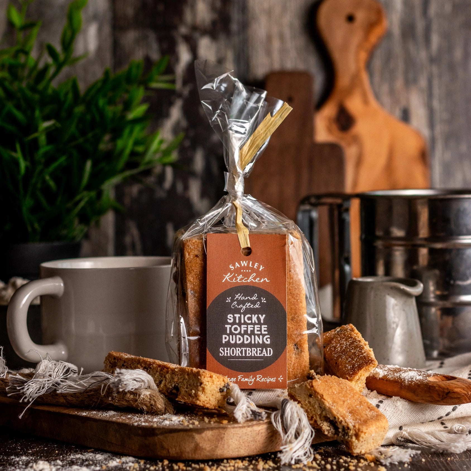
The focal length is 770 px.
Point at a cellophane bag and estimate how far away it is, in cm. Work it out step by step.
Position in the image: (243, 261)
Edge pixels: (227, 70), (253, 388)
Size in pixels = sqrt((253 - 227)^2 + (388 - 70)^2) = 319 px
Real size: about 20.8 cm
Depth = focal length * real size / size in pixels = 770 * 20.8 / 319 = 50.2 cm
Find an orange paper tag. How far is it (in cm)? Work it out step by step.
Position in the image: (247, 310)
Edge pixels: (250, 235), (251, 387)
Size in pixels = sqrt((251 - 250)^2 + (387 - 235)^2) = 152 px
Real size: about 9.8 cm
Depth = focal length * real size / size in pixels = 770 * 9.8 / 152 = 49.6 cm
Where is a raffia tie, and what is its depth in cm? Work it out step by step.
Position in the image: (246, 159)
Edge pixels: (240, 247), (284, 102)
Size in pixels = sqrt((284 - 240)^2 + (247 - 102)^2) = 152 px
Real size: about 10.3 cm
Depth = focal length * real size / size in pixels = 770 * 10.3 / 152 = 52.2 cm
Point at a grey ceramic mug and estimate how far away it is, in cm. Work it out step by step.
Position in the image: (94, 309)
Edge pixels: (8, 326), (166, 296)
Size in pixels = sqrt((166 - 8)^2 + (326 - 296)^2) = 161 px
Real size: about 11.1 cm
Depth = focal length * real size / size in pixels = 770 * 11.1 / 161 = 53.1 cm
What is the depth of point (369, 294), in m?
0.57
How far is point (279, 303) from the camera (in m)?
0.50
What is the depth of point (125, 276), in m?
0.53
